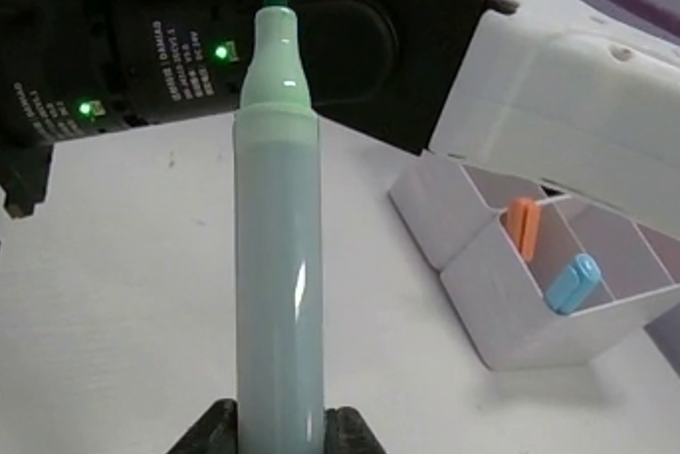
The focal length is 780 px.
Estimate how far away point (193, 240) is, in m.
0.479
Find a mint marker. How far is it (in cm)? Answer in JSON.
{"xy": [278, 125], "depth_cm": 13.0}
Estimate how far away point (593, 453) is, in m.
0.582
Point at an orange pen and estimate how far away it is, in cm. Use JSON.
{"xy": [524, 213], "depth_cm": 56.1}
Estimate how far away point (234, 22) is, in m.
0.272
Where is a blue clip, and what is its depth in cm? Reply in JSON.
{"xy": [577, 282], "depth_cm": 50.4}
